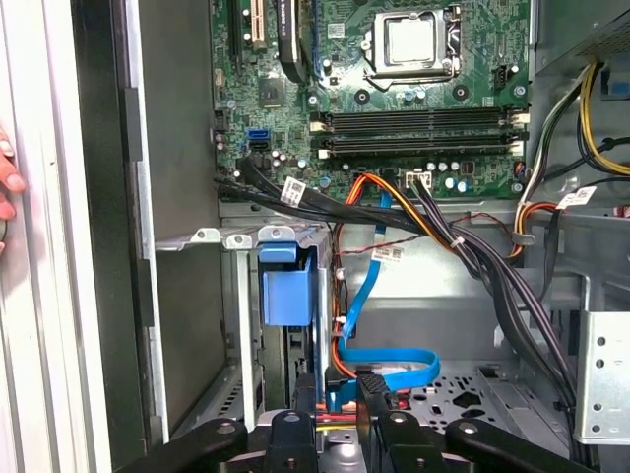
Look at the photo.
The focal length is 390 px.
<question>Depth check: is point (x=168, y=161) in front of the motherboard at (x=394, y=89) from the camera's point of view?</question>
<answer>yes</answer>
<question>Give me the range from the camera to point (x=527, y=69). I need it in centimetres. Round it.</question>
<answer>29</answer>
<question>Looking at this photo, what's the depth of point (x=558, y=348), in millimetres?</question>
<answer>212</answer>
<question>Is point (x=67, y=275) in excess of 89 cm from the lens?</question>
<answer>no</answer>
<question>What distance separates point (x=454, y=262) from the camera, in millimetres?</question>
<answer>331</answer>
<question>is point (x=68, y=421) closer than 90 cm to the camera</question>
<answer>yes</answer>
